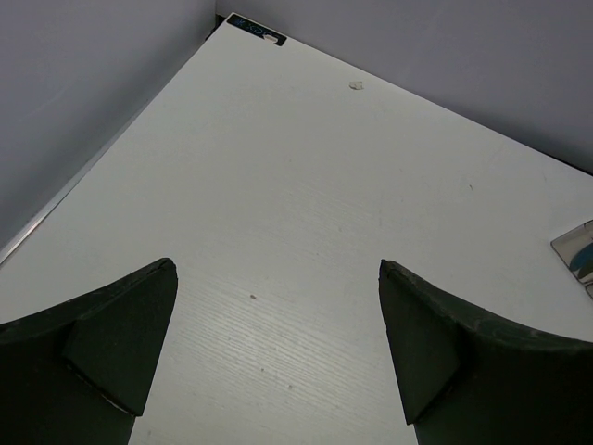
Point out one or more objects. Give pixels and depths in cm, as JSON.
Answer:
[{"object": "containers", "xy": [574, 253], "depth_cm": 56.3}]

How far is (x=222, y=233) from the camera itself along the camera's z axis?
451 millimetres

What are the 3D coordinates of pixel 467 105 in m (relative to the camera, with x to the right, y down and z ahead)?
(0.334, -0.226, 0.676)

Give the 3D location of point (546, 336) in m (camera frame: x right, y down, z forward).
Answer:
(0.052, 0.022, 0.073)

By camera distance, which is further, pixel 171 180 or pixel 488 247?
pixel 488 247

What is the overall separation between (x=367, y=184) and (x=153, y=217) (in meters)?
0.304

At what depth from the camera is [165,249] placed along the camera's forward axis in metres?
0.424

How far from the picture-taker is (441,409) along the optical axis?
8.6cm

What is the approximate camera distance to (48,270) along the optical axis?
385 mm

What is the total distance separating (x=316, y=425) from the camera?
368mm

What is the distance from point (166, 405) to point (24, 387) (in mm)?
324

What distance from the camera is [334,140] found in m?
0.573

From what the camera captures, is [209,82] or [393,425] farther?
[209,82]

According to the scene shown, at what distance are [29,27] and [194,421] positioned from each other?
412 mm

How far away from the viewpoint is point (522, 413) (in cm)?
5.9

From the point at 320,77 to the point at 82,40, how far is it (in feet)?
1.225

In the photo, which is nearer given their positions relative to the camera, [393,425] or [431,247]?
[393,425]

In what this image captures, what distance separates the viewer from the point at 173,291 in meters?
0.148
